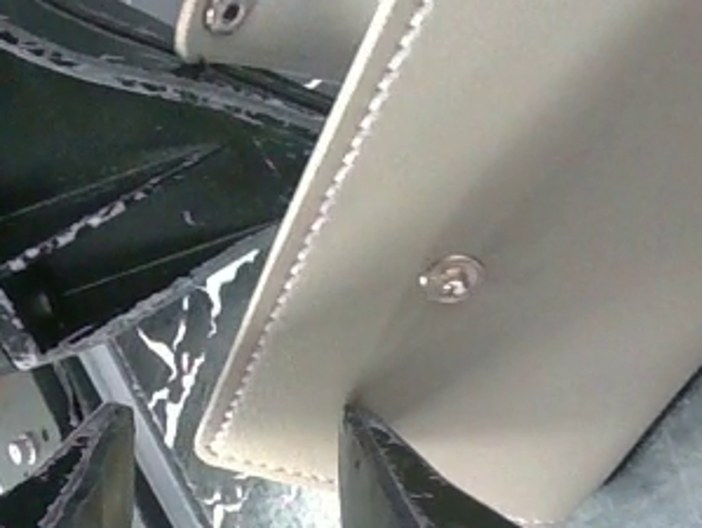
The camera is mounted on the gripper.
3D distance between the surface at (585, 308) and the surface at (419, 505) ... 56 mm
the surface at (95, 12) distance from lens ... 161 mm
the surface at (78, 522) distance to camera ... 91 mm
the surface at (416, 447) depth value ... 158 mm
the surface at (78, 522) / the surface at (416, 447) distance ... 78 mm
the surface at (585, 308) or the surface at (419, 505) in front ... the surface at (419, 505)
